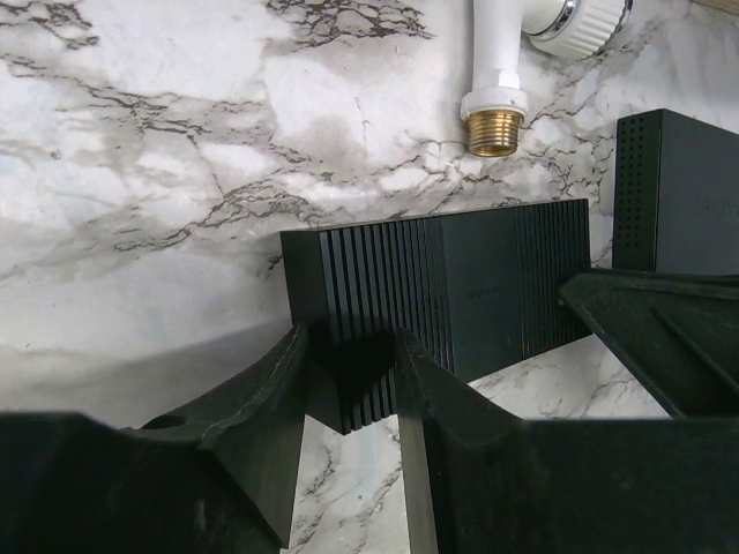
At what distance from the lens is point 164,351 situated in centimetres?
13.7

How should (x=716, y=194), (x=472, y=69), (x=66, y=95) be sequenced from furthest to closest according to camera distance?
1. (x=716, y=194)
2. (x=472, y=69)
3. (x=66, y=95)

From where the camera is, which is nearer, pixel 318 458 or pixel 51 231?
pixel 51 231

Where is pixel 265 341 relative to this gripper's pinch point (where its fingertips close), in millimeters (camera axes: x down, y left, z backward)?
(1, 30, -5)

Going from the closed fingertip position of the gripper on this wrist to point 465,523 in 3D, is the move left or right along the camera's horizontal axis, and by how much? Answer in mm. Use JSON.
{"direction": "right", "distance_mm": 19}

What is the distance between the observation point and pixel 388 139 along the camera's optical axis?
177 millimetres

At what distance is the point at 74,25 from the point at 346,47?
0.085 meters

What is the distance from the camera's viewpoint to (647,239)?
251 millimetres

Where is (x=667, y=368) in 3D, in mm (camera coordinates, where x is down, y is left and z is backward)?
(34, -118, -179)

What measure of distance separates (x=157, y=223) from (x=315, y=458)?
10.0cm

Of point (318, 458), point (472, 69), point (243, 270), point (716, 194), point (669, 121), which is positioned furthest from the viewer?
point (716, 194)

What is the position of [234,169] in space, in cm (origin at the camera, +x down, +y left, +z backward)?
(-3.7, 4.4, -14.5)

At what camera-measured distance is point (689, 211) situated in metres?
0.266

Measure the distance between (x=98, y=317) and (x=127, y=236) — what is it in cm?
2.5

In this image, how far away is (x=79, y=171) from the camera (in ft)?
0.401

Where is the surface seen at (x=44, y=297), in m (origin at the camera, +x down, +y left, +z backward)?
(0.004, 0.088, -0.120)

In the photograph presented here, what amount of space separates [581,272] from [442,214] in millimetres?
78

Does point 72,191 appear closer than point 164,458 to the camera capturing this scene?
No

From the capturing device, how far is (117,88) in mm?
126

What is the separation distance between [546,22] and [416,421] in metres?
0.183

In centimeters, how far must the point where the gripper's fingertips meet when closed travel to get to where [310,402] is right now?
2.8

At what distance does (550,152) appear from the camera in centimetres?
23.2

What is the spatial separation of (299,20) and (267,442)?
0.137 metres

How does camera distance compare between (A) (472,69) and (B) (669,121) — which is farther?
(B) (669,121)

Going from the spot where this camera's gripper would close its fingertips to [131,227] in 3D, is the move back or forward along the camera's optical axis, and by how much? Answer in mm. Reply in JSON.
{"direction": "back", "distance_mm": 19}

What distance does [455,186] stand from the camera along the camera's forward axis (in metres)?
0.197

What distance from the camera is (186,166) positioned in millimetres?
137
